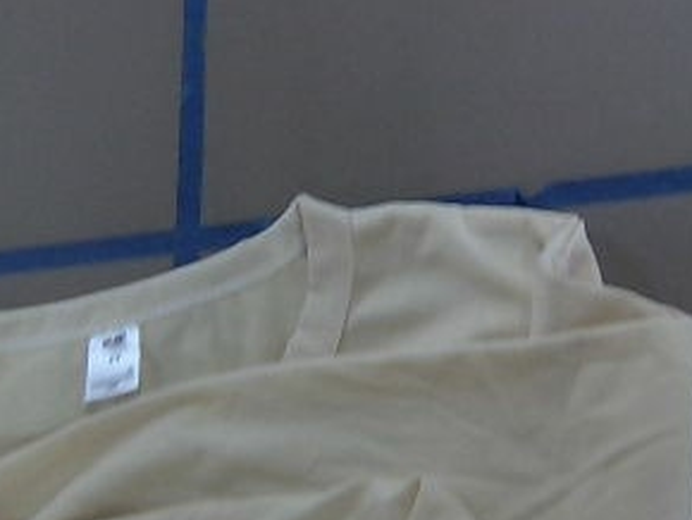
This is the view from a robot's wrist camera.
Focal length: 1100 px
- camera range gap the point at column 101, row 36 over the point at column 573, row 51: 6.9 centimeters
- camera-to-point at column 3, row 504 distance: 40.4 centimeters
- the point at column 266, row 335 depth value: 39.8 centimeters
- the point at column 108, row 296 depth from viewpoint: 42.6 centimeters
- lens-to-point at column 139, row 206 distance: 44.1 centimeters
